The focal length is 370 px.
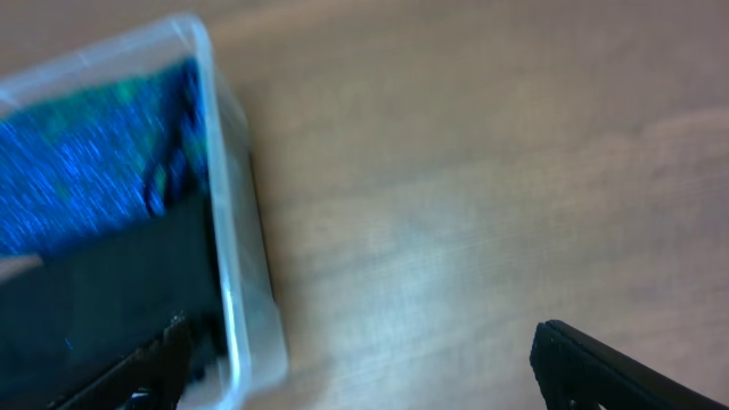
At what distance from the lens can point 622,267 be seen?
0.34 meters

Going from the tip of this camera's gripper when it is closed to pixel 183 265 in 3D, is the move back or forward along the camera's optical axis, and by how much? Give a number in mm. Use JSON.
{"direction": "forward", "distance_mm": 182}

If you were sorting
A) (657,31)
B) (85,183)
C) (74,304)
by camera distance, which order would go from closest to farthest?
1. (74,304)
2. (85,183)
3. (657,31)

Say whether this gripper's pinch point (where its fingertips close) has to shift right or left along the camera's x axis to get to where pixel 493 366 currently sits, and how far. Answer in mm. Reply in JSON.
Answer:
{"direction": "right", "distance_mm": 120}

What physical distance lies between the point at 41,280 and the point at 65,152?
0.12 m

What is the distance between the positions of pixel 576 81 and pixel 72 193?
53.7 centimetres

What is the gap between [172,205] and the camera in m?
0.32

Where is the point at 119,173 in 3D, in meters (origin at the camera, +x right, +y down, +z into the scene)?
(-0.211, -0.026, 0.320)

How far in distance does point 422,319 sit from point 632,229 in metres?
0.22

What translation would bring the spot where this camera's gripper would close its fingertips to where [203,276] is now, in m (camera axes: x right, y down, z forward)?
(-0.117, 0.019, 0.180)

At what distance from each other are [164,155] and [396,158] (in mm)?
243

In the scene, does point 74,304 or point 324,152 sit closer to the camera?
point 74,304

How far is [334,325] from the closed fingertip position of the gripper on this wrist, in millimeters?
293

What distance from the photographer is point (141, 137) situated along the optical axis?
0.33 m

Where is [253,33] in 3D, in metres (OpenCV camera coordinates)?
(-0.166, -0.262, 0.566)

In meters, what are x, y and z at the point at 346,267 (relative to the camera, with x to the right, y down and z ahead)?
(-0.015, 0.068, 0.394)

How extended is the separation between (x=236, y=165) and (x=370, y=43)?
26.2cm

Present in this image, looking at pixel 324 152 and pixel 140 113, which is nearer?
pixel 140 113

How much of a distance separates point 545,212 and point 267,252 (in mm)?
302

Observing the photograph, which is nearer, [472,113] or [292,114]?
[472,113]

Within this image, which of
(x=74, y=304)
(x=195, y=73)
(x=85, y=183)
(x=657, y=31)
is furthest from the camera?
(x=657, y=31)

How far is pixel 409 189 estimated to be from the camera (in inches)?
16.40

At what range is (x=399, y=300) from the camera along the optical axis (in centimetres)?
37.1

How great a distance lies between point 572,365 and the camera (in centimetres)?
7.8

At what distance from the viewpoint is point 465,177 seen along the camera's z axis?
1.345ft

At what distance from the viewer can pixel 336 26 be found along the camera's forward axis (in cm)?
54.0

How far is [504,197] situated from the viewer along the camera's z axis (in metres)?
0.39
